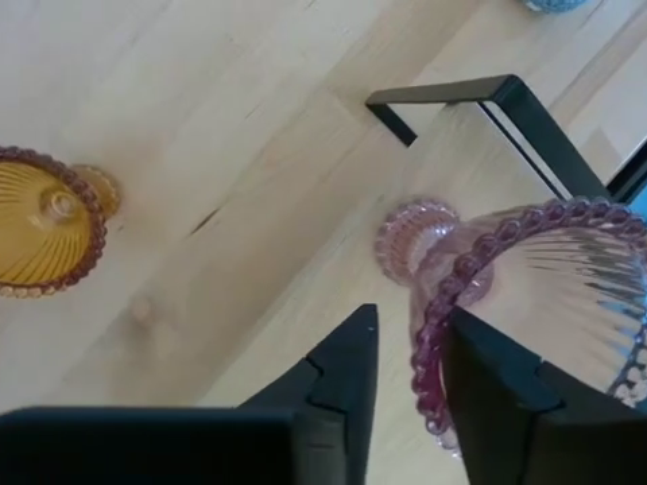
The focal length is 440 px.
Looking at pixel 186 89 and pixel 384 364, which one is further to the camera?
pixel 186 89

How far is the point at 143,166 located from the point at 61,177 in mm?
90

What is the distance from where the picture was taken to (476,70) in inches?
12.24

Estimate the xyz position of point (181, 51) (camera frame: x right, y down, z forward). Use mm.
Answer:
(-87, -118, 279)

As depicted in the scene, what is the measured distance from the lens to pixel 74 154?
0.285 meters

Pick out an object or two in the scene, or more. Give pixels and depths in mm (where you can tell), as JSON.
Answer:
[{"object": "pinkish-purple glass holder", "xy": [545, 303]}, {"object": "amber holder", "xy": [19, 222], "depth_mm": 213}]

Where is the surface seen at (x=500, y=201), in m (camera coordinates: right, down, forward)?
(0.076, -0.018, 0.180)

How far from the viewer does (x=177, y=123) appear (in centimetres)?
29.0

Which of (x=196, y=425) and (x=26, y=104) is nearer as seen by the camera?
(x=196, y=425)

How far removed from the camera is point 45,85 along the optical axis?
10.76 inches

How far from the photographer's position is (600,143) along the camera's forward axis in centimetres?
34.4

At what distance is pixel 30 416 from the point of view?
3.7 centimetres

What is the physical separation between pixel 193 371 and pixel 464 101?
0.276m

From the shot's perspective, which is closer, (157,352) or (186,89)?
(186,89)

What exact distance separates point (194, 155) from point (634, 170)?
0.359 m

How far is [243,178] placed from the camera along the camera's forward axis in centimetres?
30.5

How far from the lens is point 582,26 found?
0.315 metres
